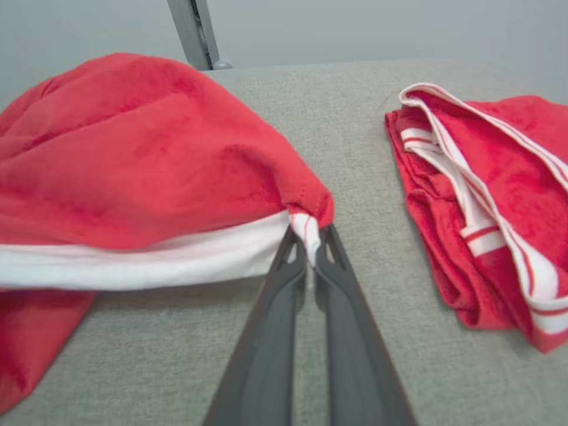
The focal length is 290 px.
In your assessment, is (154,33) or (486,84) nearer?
(486,84)

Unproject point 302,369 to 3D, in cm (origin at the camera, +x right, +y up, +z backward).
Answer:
(0.8, -6.6, -12.3)

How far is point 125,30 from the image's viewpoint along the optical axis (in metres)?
0.54

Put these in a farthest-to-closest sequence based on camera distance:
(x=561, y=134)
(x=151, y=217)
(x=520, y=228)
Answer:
(x=561, y=134), (x=520, y=228), (x=151, y=217)

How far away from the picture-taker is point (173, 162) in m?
0.12

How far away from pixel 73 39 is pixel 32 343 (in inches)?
24.48

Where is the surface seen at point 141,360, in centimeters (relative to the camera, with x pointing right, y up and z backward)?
(-6.2, -6.4, -13.2)

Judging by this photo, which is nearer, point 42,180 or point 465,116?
point 42,180

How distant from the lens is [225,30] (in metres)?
0.54

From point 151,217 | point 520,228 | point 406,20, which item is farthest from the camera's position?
point 406,20

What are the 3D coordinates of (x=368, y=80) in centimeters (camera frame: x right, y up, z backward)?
(8.3, 13.2, -27.9)

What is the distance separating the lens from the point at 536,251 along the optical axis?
0.394 ft

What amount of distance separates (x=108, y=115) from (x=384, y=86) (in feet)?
0.76

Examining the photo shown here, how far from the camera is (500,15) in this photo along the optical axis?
483 mm

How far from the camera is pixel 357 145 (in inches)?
8.17

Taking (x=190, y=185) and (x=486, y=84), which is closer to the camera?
(x=190, y=185)

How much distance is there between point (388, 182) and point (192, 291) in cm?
13.2

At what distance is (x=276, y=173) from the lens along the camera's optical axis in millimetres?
117

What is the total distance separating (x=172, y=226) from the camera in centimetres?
11.8

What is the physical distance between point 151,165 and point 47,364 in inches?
3.91

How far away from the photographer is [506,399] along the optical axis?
0.363ft

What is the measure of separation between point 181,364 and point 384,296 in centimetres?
9.7

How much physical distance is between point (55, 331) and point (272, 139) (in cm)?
12.8
